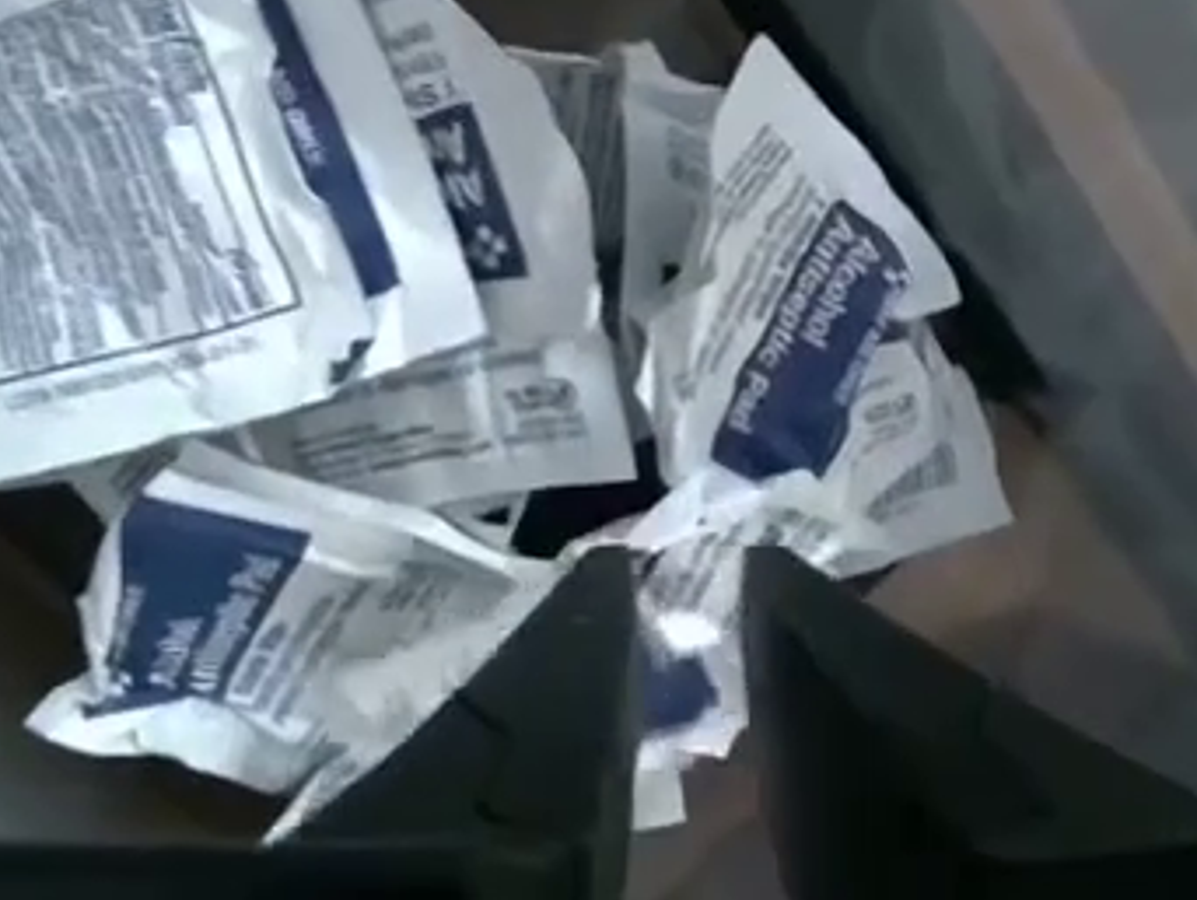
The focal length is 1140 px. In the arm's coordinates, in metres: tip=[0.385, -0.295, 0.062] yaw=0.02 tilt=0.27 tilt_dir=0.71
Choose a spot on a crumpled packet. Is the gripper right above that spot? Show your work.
Crumpled packet: pixel (694, 593)
Where the gripper would land: (638, 521)
Gap right in the picture ≈ 0.008 m
Gap up in the picture ≈ -0.010 m
Picture right, in the arm's axes = (cos(yaw), sin(yaw)) = (cos(0.02), sin(0.02)) = (1.000, 0.020)
Picture up, in the arm's axes = (-sin(yaw), cos(yaw)) = (-0.020, 1.000)
Move = gap right × picture right + gap up × picture up = 0.008 × (1.000, 0.020) + (-0.010) × (-0.020, 1.000) = (0.008, -0.010) m
Target = tip + move = (0.385, -0.295) + (0.008, -0.010) = (0.393, -0.305) m
Length of the move = √(0.008² + (-0.010)²) = 0.013 m
Lined up (within 0.02 m)? 0.013 < 0.02, so yes
